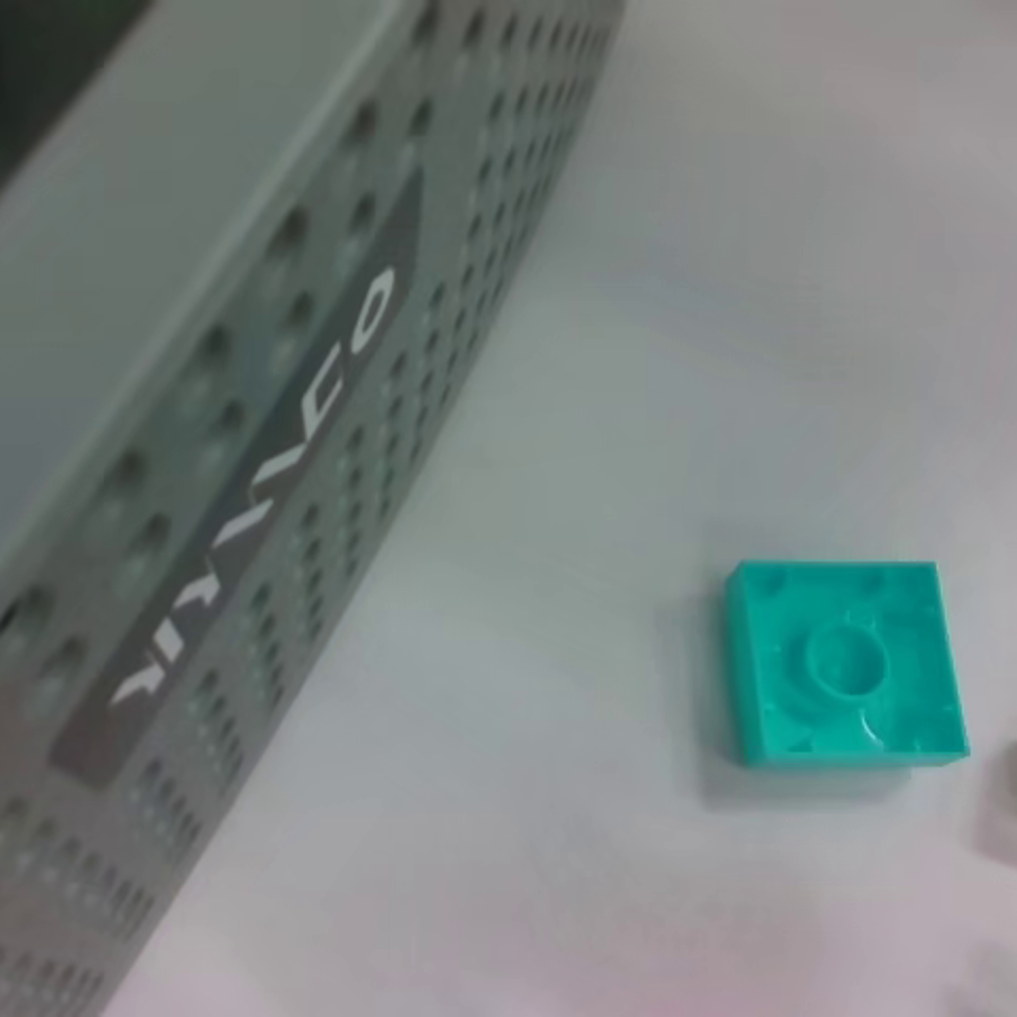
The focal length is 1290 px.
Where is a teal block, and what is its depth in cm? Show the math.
Position in the image: (837, 647)
Edge pixels: (847, 564), (847, 765)
Size in pixels = 765 - 564 = 201 px
True size ≈ 3.3 cm
Depth = focal length · true size / size in pixels = 1290 · 3.3 / 201 = 21.2 cm
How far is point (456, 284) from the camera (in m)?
0.154
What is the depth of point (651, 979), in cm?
19.5
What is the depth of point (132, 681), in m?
0.102
